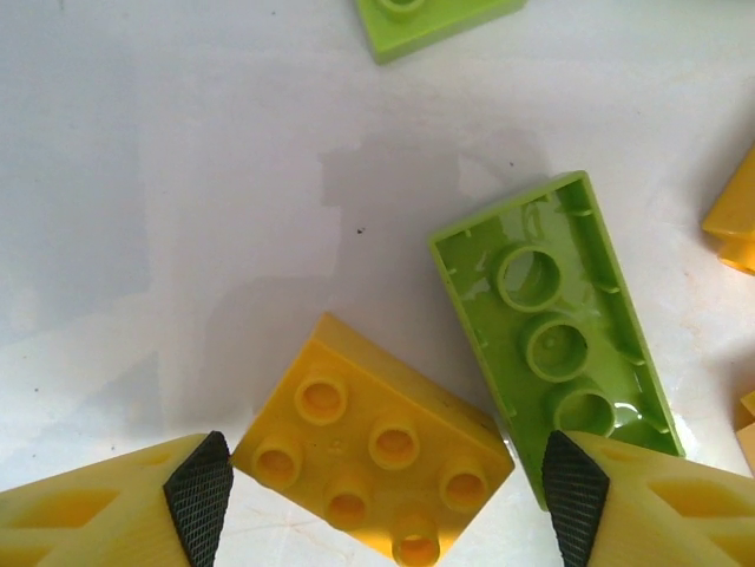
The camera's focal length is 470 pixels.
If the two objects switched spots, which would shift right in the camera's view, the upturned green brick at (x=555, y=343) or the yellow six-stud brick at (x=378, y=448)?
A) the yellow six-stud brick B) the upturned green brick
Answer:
A
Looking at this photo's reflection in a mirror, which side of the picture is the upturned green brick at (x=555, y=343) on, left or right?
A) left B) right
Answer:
A
